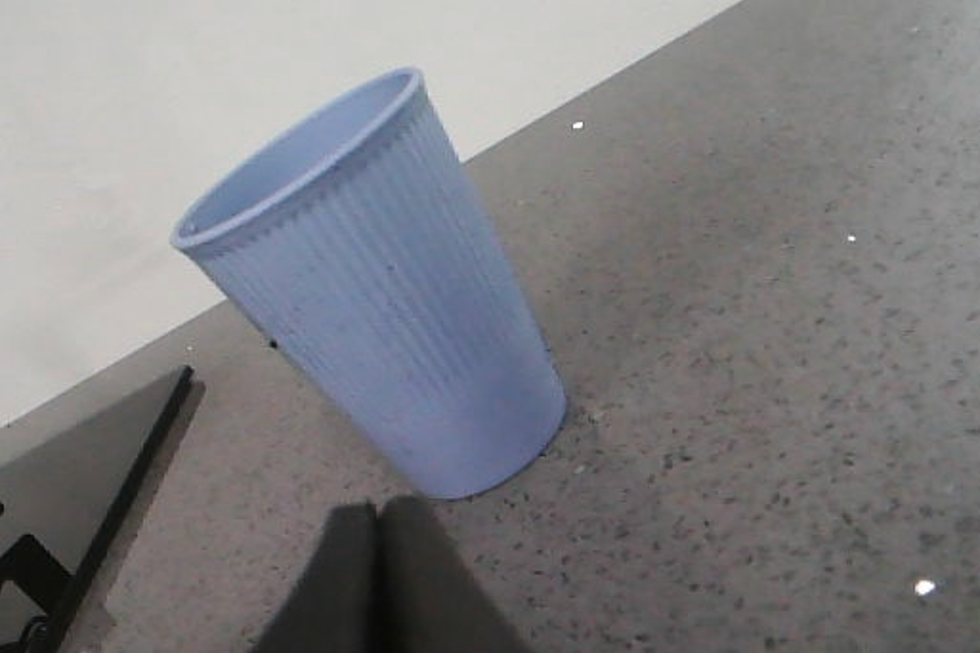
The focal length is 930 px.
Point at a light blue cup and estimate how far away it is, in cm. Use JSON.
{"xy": [373, 287], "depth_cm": 23.0}
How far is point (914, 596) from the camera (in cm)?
16.7
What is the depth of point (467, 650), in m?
0.079
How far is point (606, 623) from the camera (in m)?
0.202
